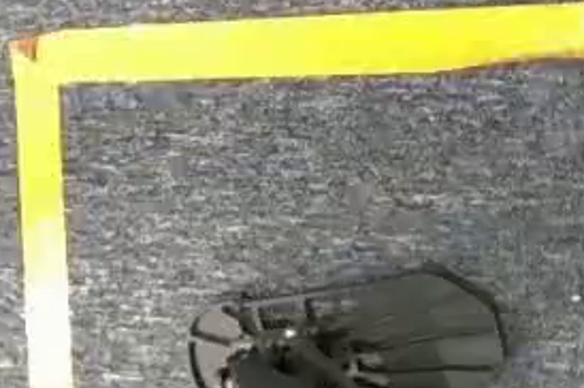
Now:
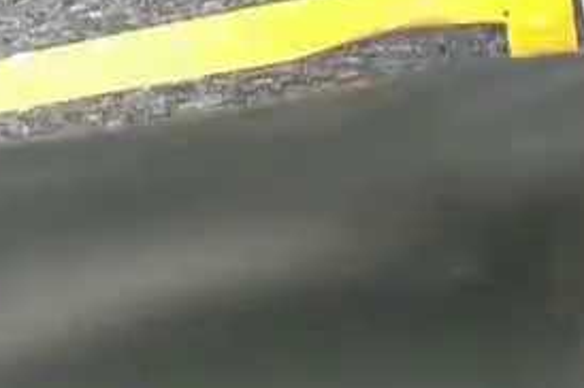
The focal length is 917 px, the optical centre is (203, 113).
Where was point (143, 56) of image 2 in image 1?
[264, 46]
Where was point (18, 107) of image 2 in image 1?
[126, 79]
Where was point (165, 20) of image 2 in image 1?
[296, 11]
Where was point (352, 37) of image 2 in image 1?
[496, 59]
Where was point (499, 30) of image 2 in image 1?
out of view
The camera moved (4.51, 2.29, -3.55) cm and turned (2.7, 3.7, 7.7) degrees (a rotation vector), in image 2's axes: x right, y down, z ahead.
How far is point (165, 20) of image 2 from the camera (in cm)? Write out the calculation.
In image 1: (296, 11)
Lens distortion: small
Corrected for the turn = (296, 11) rotated by (-2.7, -3.7, -7.7) degrees = (225, 47)
Disparity in x = 225 - 165 = 60 px
Pixels from centre = 225 - 203 = 22 px
Depth = (focal length * move right - pixels from centre * move ahead) / disparity = (917 * 4.51 - 22 * (-3.55)) / 60 = (4135.67 - (-78.1)) / 60 = 4213.77 / 60 = 70.2 cm
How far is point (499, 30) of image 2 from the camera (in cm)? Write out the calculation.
In image 1: out of view, so can't triangulate
Depth: about 61.3 cm
